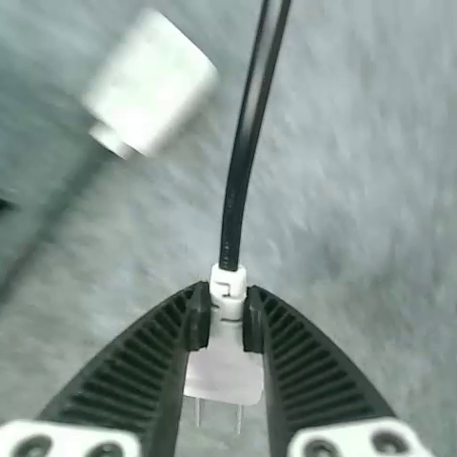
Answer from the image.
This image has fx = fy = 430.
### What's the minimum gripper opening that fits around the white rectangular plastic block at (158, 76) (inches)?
Approximately 1.8 inches

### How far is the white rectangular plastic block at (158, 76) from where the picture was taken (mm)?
Approximately 203 millimeters

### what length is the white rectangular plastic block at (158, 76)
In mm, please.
Approximately 64 millimeters

